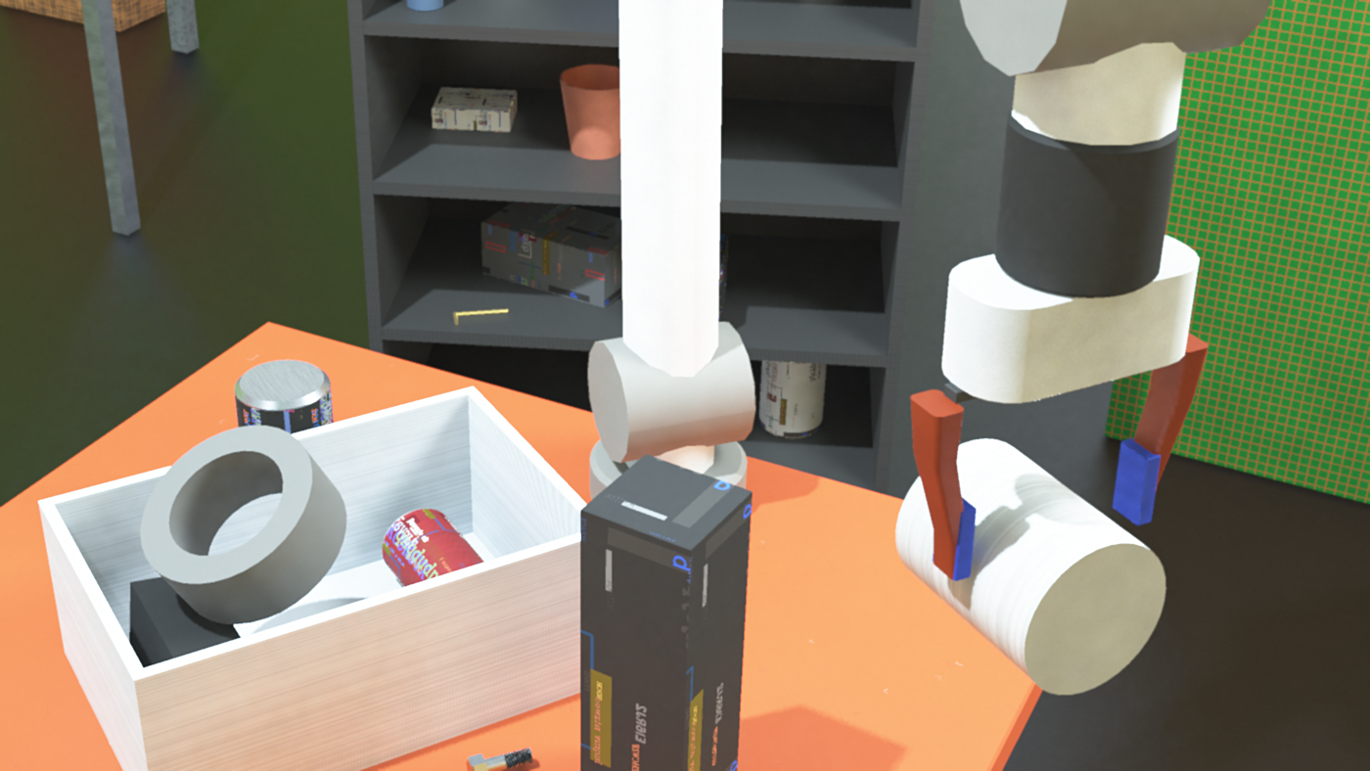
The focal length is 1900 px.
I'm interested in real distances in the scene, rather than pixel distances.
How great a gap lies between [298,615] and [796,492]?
1.264 feet

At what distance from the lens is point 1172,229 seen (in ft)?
8.267

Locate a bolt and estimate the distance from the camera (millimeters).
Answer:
(499,760), 1156 millimeters

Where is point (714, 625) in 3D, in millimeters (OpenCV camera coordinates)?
(17, 134, 1059)

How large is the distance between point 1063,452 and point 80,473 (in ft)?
5.190

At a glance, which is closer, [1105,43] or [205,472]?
[1105,43]

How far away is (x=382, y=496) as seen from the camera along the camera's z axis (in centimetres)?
132.1

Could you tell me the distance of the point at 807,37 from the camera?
6.431 ft

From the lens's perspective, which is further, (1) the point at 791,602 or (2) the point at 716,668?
(1) the point at 791,602

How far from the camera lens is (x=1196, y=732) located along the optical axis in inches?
85.14

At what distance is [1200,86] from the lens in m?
2.416

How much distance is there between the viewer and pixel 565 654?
47.59 inches

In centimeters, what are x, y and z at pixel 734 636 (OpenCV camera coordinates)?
(2.8, 14.4, 108.9)

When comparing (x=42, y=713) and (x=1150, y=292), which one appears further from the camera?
(x=42, y=713)

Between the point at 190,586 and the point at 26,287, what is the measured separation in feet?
6.727

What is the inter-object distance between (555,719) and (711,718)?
15.1 centimetres

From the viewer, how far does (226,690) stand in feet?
3.548

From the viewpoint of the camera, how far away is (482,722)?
119.9 centimetres
